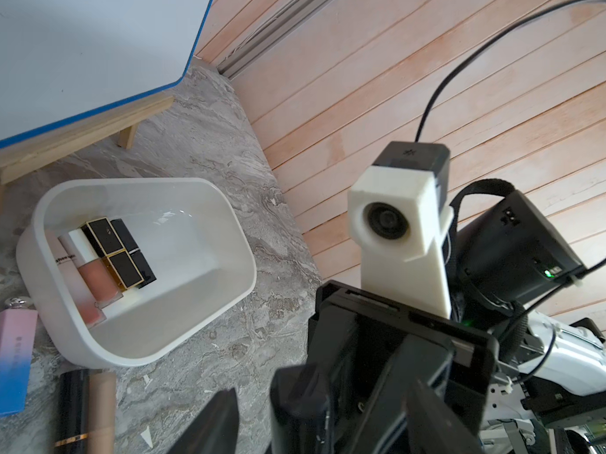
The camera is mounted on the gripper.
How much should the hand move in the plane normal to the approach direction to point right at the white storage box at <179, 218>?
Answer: Shift 20.0 cm to the left and 8.3 cm down.
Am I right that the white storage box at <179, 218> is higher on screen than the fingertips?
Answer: Yes.
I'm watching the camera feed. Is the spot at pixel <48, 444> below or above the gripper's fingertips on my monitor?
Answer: The spot at pixel <48, 444> appears below the gripper's fingertips in the camera image.
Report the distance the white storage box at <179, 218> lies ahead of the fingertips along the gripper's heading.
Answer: Something like 31.3 cm.
